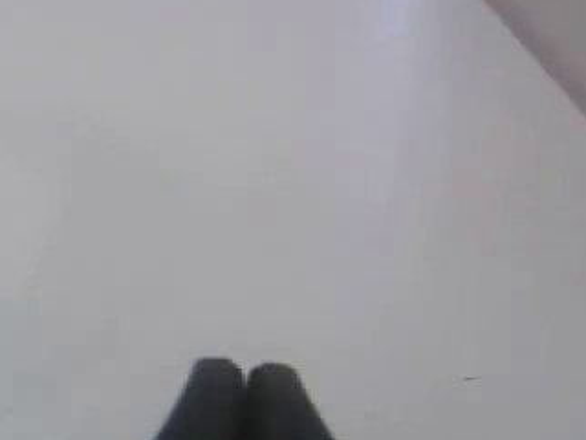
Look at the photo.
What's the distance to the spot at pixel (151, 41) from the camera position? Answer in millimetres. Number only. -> 541
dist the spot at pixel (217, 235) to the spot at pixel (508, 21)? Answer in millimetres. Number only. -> 291
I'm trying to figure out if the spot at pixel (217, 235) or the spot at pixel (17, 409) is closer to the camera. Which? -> spot at pixel (17, 409)
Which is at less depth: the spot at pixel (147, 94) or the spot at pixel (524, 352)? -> spot at pixel (524, 352)
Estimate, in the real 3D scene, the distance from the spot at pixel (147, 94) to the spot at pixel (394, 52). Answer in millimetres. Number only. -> 150
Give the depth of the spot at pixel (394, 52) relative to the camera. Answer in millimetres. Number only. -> 535
